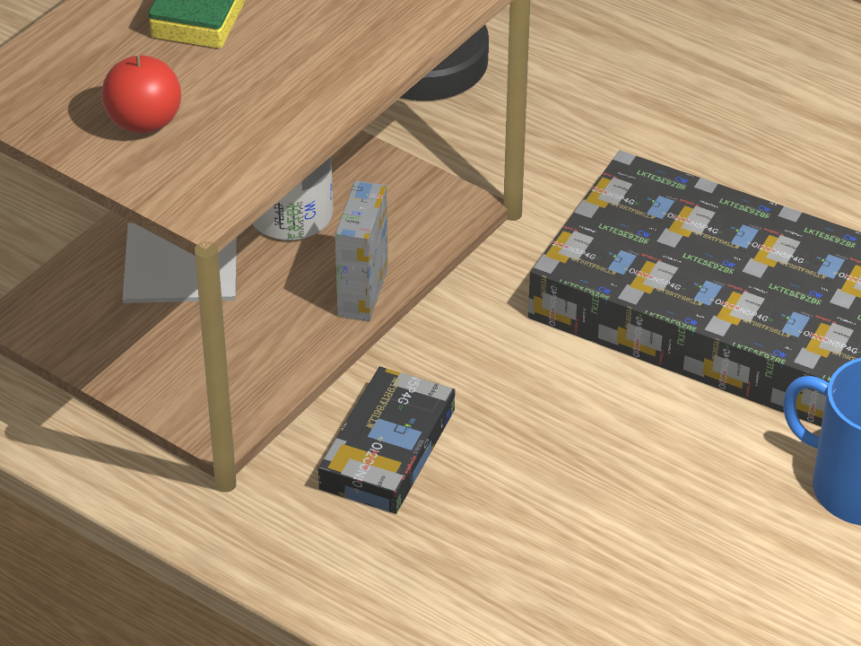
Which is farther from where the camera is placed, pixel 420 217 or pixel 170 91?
pixel 420 217

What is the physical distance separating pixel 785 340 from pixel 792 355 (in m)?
0.018

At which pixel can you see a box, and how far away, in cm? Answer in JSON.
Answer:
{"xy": [387, 440], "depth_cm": 195.9}

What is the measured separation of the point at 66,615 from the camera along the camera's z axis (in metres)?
2.829

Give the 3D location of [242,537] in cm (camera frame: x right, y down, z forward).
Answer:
(-14.6, 16.7, 192.2)

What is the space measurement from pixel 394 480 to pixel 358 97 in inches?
11.78

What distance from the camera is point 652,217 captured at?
82.82 inches

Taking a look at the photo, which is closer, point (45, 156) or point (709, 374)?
point (45, 156)

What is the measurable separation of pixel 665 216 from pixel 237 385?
15.54 inches

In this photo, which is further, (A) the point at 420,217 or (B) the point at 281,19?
(A) the point at 420,217

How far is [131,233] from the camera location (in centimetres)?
214.3

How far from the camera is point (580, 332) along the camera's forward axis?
207.4 centimetres

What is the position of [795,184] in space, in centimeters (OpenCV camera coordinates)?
(32.8, -12.4, 221.8)

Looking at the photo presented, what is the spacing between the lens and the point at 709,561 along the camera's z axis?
1.906 metres

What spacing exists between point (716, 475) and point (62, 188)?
654 millimetres

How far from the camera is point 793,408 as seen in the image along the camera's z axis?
1.950 m

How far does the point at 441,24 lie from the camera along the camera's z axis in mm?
1968

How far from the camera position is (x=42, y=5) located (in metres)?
2.400
